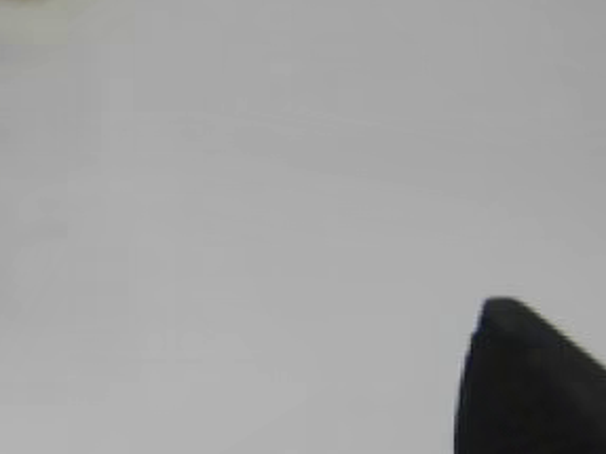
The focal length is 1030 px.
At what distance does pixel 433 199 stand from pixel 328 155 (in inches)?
1.82

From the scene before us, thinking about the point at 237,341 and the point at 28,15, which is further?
the point at 28,15

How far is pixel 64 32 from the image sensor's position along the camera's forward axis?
45.4cm

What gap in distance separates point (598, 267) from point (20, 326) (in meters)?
0.217

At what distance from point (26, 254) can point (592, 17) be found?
27.7 cm

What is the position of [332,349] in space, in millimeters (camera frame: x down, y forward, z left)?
(44, 375, -10)

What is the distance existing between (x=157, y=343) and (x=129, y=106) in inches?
4.48

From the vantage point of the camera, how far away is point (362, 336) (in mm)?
379

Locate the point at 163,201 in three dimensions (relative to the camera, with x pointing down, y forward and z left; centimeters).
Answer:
(-1.0, 40.6, 5.5)

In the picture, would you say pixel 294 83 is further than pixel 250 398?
Yes

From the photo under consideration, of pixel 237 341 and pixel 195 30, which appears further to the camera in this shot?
pixel 195 30

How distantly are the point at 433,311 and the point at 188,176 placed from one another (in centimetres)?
11.0

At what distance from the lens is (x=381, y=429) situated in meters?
0.360

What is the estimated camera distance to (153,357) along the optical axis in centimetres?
36.7

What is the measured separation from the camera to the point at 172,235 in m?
0.397

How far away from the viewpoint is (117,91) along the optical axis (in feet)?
1.432

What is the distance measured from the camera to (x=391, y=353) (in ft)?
1.235

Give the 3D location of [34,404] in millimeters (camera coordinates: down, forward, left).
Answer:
(61, 353, 92)

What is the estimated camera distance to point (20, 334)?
36.7cm

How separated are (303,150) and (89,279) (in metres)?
0.104

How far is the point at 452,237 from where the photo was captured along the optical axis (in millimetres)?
408
